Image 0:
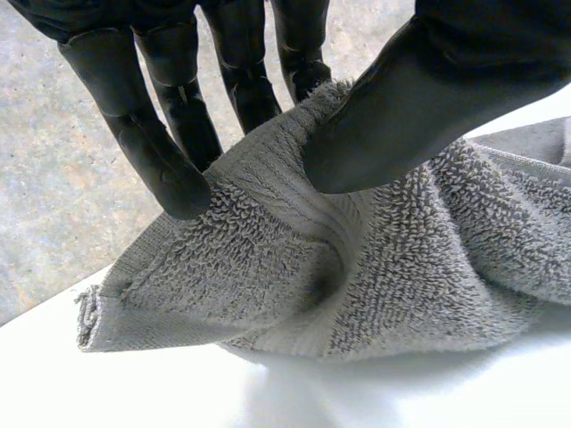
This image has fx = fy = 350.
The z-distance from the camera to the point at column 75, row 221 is 56.7 cm.
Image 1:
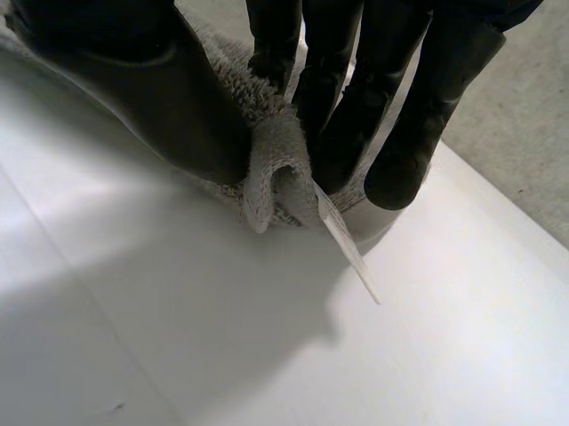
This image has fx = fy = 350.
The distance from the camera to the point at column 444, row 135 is 53.2 cm.
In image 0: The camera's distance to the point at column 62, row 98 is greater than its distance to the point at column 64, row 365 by 16.4 cm.
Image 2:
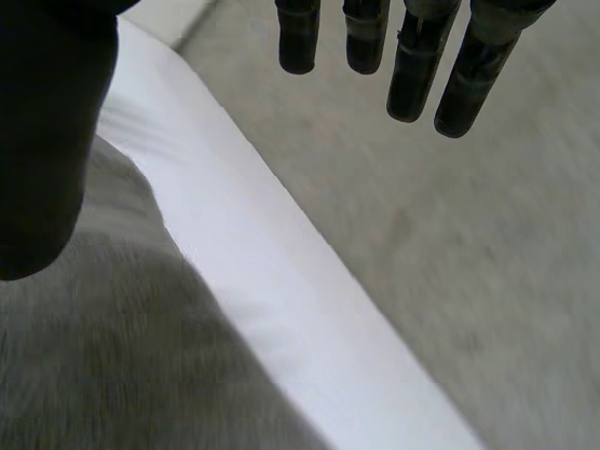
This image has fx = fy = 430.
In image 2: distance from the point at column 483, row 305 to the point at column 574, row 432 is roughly 16.9 cm
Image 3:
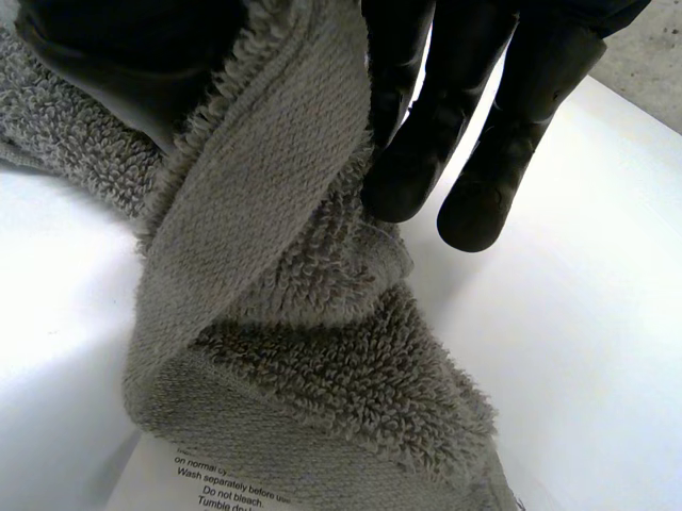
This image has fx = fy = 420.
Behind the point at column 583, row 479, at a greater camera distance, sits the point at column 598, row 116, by 28.5 cm.
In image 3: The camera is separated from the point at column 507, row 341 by 16.5 cm.
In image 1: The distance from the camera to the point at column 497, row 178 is 50.8 cm.
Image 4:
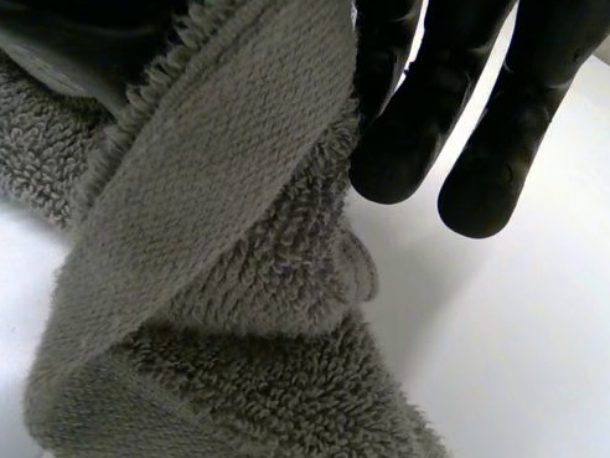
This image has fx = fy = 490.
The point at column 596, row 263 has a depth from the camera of 23.9 cm.
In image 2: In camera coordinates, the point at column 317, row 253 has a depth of 61.6 cm.
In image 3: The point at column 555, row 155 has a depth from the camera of 30.8 cm.
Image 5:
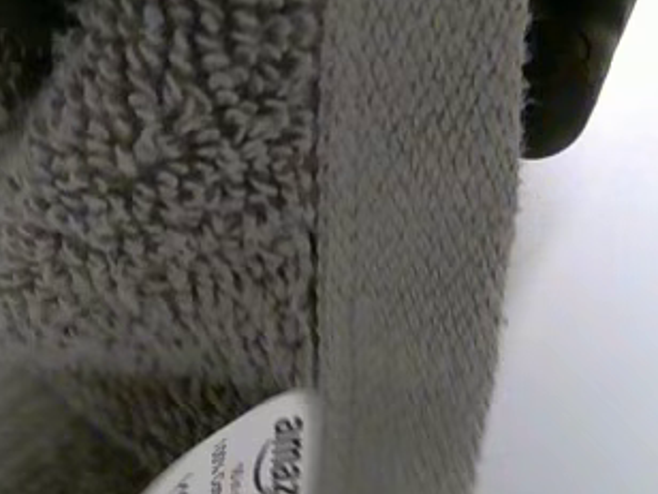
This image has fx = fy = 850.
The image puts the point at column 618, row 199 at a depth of 23.8 cm.
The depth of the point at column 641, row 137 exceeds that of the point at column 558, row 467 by 8.1 cm.
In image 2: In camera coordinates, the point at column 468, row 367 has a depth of 56.9 cm.
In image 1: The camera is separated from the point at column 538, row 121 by 46.5 cm.
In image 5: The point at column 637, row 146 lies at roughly 25.7 cm from the camera.
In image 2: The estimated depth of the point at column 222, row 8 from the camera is 83.7 cm.
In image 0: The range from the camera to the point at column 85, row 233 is 57.7 cm.
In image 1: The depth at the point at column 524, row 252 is 36.1 cm.
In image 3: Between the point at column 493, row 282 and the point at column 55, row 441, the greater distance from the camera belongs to the point at column 493, row 282.
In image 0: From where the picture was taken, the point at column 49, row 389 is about 33.4 cm away.
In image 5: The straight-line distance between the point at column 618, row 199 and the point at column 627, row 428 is 7.2 cm.
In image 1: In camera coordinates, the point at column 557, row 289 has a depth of 33.4 cm.
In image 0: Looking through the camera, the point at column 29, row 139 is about 51.9 cm away.
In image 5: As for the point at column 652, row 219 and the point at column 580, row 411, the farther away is the point at column 652, row 219.
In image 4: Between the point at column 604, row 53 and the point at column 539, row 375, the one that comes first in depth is the point at column 539, row 375.
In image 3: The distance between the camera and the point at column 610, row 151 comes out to 35.9 cm.
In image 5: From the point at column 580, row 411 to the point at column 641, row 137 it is 10.6 cm.
